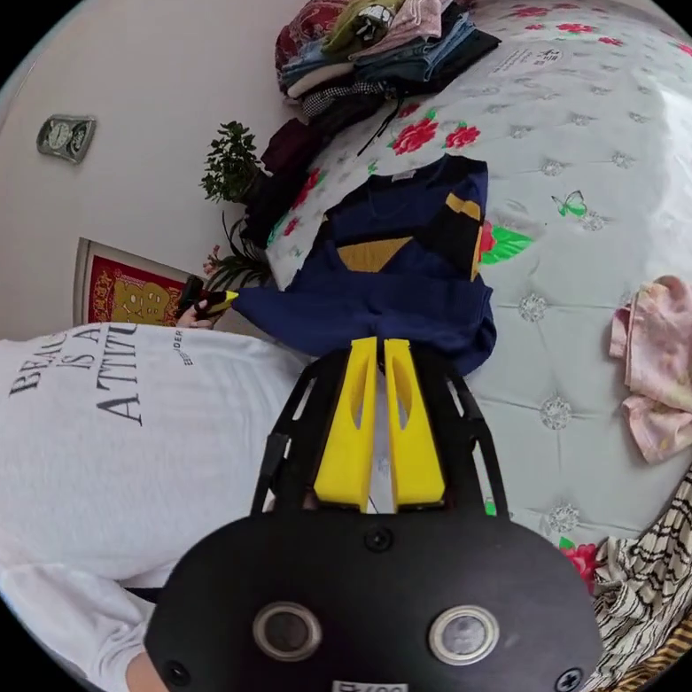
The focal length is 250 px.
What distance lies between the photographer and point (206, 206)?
5.534 ft

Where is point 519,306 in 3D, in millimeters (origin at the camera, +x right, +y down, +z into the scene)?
(261, -62, 317)

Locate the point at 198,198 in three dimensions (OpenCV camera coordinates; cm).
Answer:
(-122.1, -117.4, 163.2)

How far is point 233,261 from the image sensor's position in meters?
1.974

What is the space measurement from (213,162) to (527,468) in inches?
81.00

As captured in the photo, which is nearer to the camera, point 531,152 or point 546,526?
point 546,526

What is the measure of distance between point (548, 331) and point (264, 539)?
38.8 cm

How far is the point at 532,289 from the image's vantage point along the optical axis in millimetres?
305

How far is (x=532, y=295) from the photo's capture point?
30.5 centimetres

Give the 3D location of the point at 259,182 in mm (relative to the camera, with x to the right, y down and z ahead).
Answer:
(-566, -1022, 1334)

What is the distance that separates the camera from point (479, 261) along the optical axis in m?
0.381

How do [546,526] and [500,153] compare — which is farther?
[500,153]

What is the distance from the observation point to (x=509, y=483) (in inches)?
10.62

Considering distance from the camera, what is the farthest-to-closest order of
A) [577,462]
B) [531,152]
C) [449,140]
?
1. [449,140]
2. [531,152]
3. [577,462]

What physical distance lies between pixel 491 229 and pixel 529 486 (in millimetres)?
430

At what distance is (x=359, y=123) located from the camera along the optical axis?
94.9cm

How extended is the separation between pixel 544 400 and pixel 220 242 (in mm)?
2336

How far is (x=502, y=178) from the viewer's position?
371 millimetres

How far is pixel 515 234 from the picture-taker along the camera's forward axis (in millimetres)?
339

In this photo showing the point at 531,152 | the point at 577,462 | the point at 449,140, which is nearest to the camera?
the point at 577,462

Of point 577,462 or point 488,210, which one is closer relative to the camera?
point 577,462

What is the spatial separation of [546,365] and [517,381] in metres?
0.047

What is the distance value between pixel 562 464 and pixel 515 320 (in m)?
0.220
